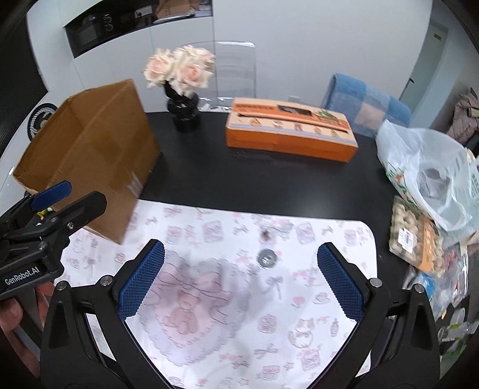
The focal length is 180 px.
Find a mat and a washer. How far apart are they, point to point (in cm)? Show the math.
Mat: pixel (239, 329), depth ≈ 26.1 cm
Washer: pixel (267, 258), depth ≈ 33.2 cm
Offset across the image ≈ 13.1 cm
Depth offset = 33.2 − 26.1 = 7.1 cm
Total distance = √(offset across the image² + depth offset²) = √(13.1² + 7.1²) = 14.9 cm
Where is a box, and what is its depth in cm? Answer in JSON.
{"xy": [90, 150], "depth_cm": 21.7}
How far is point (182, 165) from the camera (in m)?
0.444
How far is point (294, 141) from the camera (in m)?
0.426
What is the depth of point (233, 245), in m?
0.345
